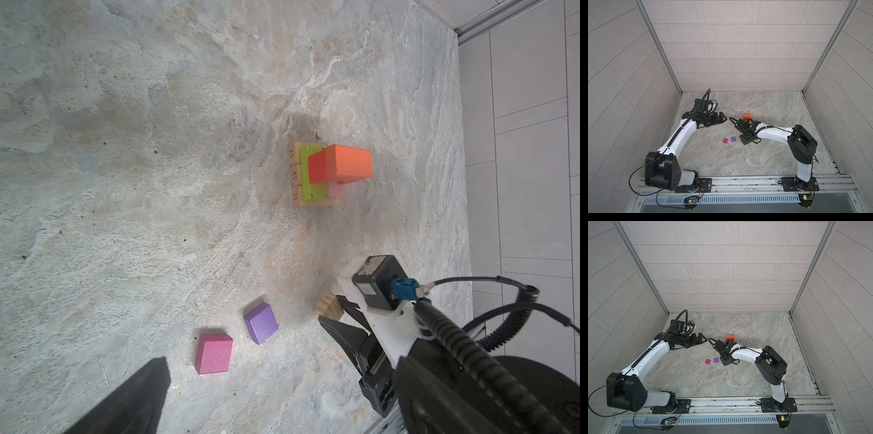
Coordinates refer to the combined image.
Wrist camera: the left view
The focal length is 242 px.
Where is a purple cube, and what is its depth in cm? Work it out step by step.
Pixel: (262, 324)
Opposite edges: (252, 309), (271, 336)
Apparent size = √((271 - 252)² + (336 - 309)²) = 33 px
Actual size ≈ 3.5 cm
Depth = focal length × actual size / apparent size = 242 × 3.5 / 33 = 25.7 cm
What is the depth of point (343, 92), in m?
0.36
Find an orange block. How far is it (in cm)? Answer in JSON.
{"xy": [349, 161], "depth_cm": 26.9}
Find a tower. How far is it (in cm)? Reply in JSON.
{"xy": [330, 175], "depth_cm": 26.8}
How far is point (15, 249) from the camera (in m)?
0.17
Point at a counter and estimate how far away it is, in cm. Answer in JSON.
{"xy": [96, 188], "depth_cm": 19.7}
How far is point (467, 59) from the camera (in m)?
0.64
